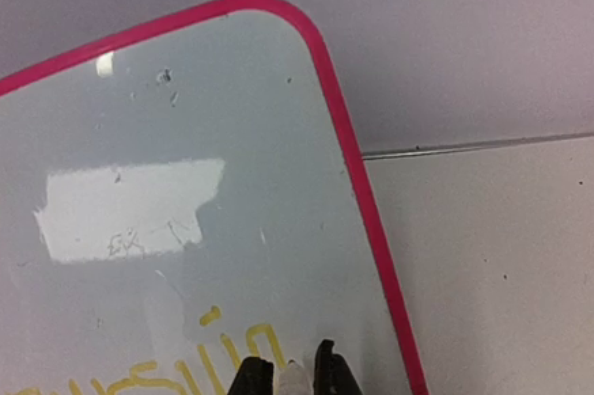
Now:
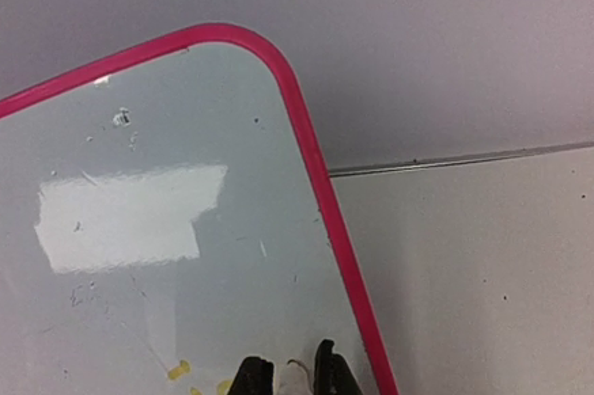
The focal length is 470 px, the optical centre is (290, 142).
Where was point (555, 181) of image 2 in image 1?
[553, 168]
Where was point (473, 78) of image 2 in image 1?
[475, 67]
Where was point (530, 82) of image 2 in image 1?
[531, 72]
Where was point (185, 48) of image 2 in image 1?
[225, 14]
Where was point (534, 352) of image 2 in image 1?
[534, 328]
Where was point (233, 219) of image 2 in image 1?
[266, 170]
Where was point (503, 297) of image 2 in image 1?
[503, 277]
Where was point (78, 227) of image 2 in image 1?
[118, 179]
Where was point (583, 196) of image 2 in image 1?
[581, 183]
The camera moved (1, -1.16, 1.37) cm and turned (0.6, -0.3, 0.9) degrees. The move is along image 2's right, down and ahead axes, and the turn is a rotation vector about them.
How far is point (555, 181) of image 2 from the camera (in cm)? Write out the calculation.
Match in image 1: (553, 168)
Lens distortion: too large to triangulate
Depth by eye ~ 41.9 cm
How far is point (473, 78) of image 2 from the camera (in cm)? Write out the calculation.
Match in image 1: (475, 67)
Lens distortion: too large to triangulate
Depth by eye ~ 46.7 cm
